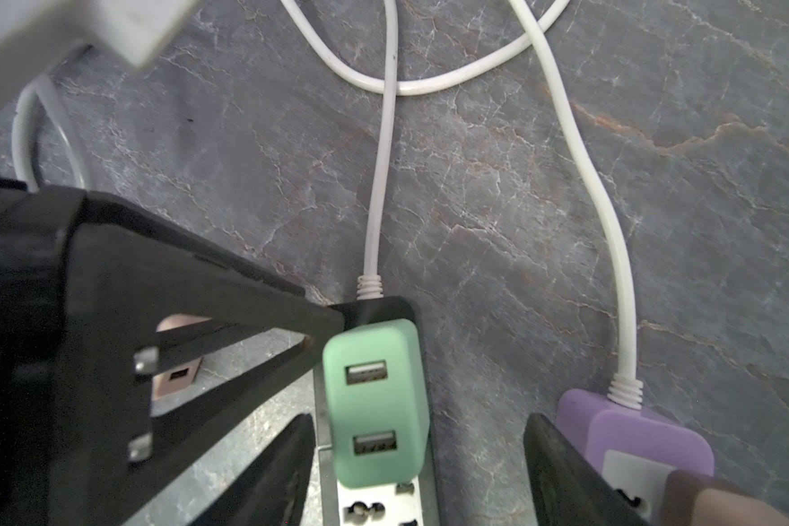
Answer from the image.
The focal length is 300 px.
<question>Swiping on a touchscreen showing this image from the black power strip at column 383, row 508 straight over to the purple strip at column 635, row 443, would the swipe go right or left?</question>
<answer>right</answer>
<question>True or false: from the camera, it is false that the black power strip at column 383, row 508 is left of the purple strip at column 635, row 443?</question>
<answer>false</answer>
